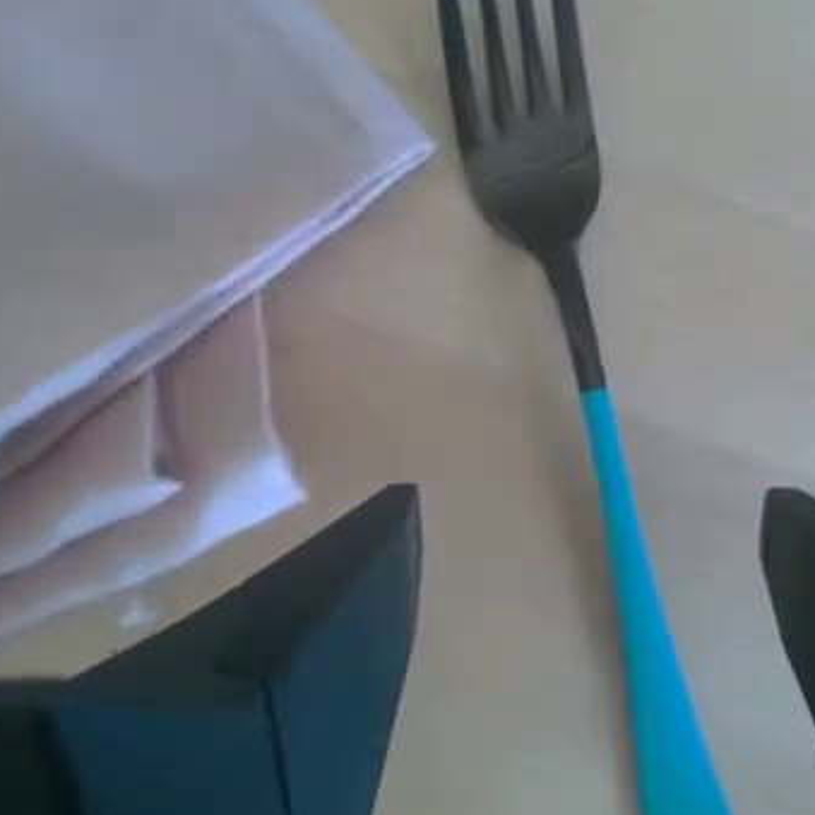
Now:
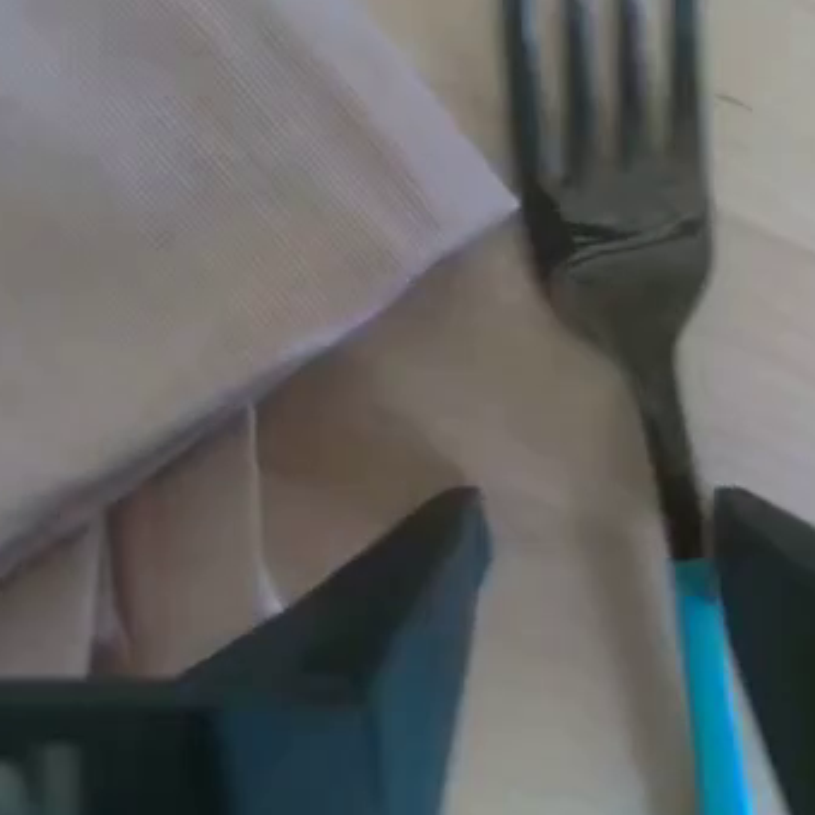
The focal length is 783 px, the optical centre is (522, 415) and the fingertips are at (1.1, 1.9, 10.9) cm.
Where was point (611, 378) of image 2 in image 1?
[534, 272]
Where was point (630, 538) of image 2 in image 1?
[551, 381]
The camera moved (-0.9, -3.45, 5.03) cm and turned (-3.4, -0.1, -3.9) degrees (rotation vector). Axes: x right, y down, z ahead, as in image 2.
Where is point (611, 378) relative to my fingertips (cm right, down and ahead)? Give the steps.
Match in image 1: (534, 272)
Lens distortion: small
Corrected for the turn = (534, 272) rotated by (3.4, 0.1, 3.9) degrees = (547, 225)
Disparity in y = 225 - 378 = -153 px
Pixels from centre = 225 - 415 = -190 px
Depth = (focal length · move down - pixels from centre · move ahead) / disparity = (783 · (-3.45) - (-190) · 5.03) / (-153) = (-2701.35 - (-955.7)) / (-153) = -1745.65 / (-153) = 11.4 cm
Right of the camera = (x - centre x) · depth / focal length = (611 - 522) · 11.4 / 783 = 1.3 cm
Down from the camera = (y - centre y) · depth / focal length = (378 - 415) · 11.4 / 783 = -0.5 cm
Offset = (right, down, depth) - fingertips = (1.3, -0.5, 11.4) - (1.1, 1.9, 10.9) = (0.2, -2.4, 0.5) cm
Would the fingertips close on that exact spot? no
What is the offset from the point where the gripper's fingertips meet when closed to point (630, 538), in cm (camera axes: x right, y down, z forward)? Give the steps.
Match in image 1: (551, 381)
Lens distortion: small
Corrected for the turn = (551, 381) rotated by (3.4, 0.1, 3.9) degrees = (556, 336)
Disparity in y = 336 - 538 = -202 px
Pixels from centre = 336 - 415 = -79 px
Depth = (focal length · move down - pixels from centre · move ahead) / disparity = (783 · (-3.45) - (-79) · 5.03) / (-202) = (-2701.35 - (-397.37)) / (-202) = -2303.98 / (-202) = 11.4 cm
Right of the camera = (x - centre x) · depth / focal length = (630 - 522) · 11.4 / 783 = 1.6 cm
Down from the camera = (y - centre y) · depth / focal length = (538 - 415) · 11.4 / 783 = 1.8 cm
Offset = (right, down, depth) - fingertips = (1.6, 1.8, 11.4) - (1.1, 1.9, 10.9) = (0.5, -0.1, 0.5) cm
Would the fingertips close on that exact spot? yes
